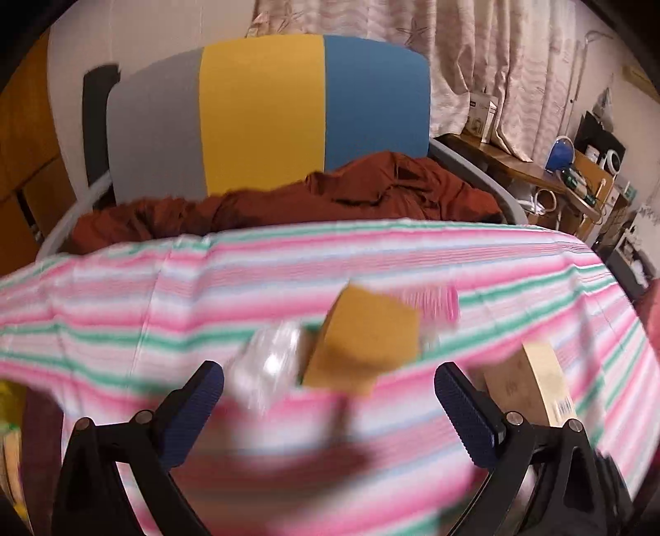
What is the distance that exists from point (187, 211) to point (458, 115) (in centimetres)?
109.5

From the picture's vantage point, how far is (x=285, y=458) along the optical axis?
0.136 meters

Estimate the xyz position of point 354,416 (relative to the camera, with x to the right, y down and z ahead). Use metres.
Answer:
(0.019, 0.090, 0.161)

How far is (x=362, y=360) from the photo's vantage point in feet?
0.415

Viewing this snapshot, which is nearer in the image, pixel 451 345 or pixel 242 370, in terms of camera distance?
pixel 242 370

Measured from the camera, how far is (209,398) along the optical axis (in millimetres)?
91

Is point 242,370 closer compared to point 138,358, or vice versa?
point 242,370

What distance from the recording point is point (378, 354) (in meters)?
0.127

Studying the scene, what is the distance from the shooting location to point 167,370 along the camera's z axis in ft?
0.566

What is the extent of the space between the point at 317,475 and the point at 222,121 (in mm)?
805

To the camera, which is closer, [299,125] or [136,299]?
[136,299]

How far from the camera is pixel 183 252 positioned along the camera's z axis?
0.263m

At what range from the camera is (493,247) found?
0.310 metres

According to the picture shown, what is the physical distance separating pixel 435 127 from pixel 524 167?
1.337 feet

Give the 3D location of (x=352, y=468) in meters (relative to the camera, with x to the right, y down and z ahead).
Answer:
(0.016, 0.118, 0.134)

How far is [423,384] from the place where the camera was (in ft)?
0.590

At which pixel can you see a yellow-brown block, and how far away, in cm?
[363,342], 12.6 cm

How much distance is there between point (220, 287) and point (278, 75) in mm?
677
